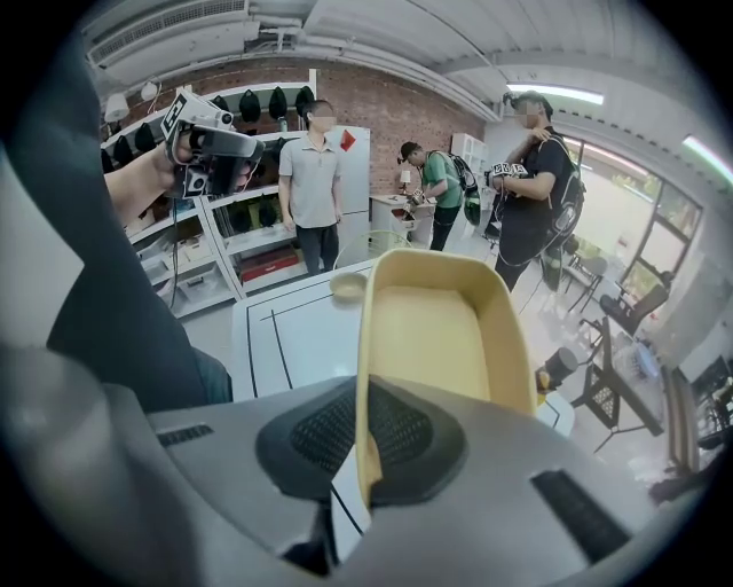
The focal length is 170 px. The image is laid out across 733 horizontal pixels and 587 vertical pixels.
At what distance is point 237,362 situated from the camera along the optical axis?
326mm

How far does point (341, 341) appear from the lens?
1.278 ft

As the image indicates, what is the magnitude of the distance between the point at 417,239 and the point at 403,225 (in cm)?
88.2

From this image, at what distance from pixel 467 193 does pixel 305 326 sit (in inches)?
71.46

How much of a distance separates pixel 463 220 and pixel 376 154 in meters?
1.858

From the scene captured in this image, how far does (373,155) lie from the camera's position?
1.957m

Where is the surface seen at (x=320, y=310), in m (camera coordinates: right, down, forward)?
(-0.123, 0.050, 0.466)

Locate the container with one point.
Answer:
(441, 333)

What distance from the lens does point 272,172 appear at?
1.464 metres

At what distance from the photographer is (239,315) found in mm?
438

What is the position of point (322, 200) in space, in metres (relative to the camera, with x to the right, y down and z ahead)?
(-0.286, -0.618, 1.069)

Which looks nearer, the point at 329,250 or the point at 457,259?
the point at 457,259

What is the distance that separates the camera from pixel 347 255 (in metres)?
1.916

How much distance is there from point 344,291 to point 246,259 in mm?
1813

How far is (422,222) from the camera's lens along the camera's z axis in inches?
100.16

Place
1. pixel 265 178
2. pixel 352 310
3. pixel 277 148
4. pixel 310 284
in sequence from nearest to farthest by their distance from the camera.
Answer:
pixel 352 310 → pixel 310 284 → pixel 277 148 → pixel 265 178

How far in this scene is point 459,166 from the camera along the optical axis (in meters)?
1.289

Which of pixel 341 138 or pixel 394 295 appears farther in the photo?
pixel 341 138
